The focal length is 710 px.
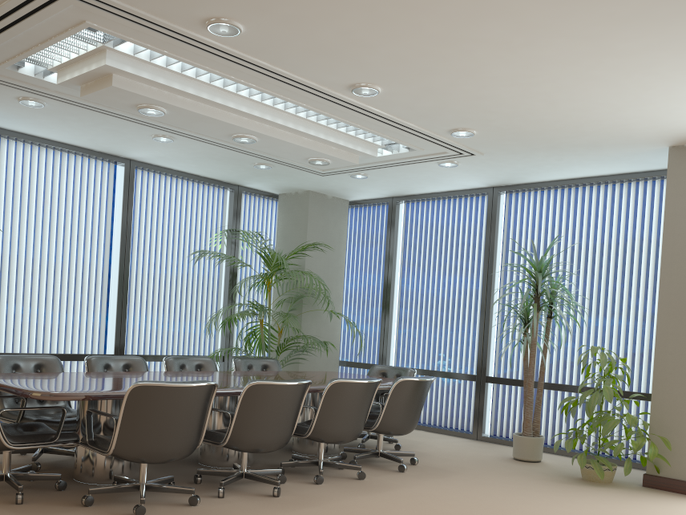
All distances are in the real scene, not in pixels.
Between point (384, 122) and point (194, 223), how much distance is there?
3668 mm

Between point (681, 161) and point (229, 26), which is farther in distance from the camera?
point (681, 161)

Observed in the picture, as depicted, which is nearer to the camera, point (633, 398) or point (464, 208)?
point (633, 398)

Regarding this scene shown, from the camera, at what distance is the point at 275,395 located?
491cm

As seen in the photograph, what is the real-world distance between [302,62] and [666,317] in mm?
3881

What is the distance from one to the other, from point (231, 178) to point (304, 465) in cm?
441

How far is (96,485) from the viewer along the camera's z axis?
16.2 ft

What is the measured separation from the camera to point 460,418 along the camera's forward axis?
8.66 m

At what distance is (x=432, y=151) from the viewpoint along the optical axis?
715cm

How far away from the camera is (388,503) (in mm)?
5000

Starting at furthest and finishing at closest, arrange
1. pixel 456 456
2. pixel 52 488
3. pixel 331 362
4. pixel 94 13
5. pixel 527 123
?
1. pixel 331 362
2. pixel 456 456
3. pixel 527 123
4. pixel 52 488
5. pixel 94 13

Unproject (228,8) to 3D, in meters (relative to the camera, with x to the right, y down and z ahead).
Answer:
(-0.66, -1.41, 4.21)

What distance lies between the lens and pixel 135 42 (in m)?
4.76

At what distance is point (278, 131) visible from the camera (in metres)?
6.28

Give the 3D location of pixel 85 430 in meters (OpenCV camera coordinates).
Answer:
(-1.90, 1.26, 5.04)

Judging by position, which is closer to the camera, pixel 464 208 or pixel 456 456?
pixel 456 456

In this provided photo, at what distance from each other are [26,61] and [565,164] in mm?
5048

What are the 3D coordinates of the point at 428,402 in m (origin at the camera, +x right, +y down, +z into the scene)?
(1.10, 1.86, 9.01)

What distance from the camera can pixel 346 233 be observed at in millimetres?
10057

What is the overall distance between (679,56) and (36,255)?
6.20 meters

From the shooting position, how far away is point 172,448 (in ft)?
14.5

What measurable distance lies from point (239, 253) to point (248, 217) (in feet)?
1.79

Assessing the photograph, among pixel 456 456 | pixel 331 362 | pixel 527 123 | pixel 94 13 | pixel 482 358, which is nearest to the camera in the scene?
pixel 94 13
